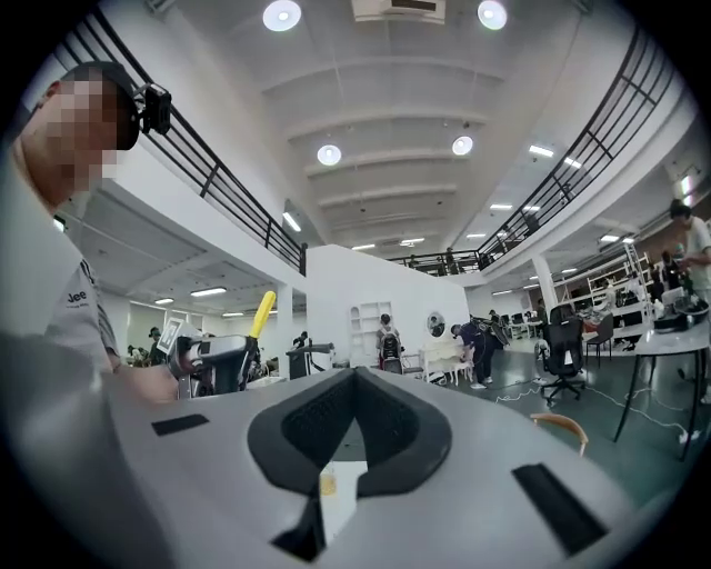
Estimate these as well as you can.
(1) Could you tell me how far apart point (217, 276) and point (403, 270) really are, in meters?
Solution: 4.085m
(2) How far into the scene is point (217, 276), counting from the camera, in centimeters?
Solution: 288.0cm
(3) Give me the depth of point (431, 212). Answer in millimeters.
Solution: 6532mm
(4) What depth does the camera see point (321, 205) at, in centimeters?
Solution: 590.6cm
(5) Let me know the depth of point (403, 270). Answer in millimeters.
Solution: 3828mm
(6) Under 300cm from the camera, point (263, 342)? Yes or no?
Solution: No
